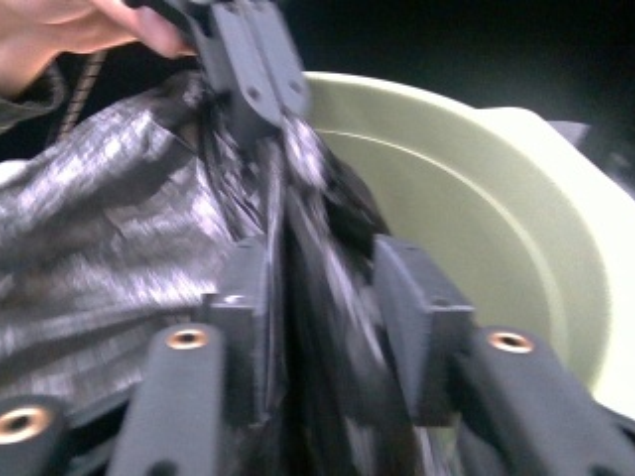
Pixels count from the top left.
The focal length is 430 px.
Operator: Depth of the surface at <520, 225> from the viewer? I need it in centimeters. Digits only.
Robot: 19.7
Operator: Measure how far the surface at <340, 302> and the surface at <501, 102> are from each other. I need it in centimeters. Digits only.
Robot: 150.4
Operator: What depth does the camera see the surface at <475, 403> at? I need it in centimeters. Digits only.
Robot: 6.5
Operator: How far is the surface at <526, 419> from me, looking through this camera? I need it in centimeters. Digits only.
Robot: 5.4
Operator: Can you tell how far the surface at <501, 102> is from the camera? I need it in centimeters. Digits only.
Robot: 141.7
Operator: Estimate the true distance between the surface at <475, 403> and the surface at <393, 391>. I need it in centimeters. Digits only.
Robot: 3.0
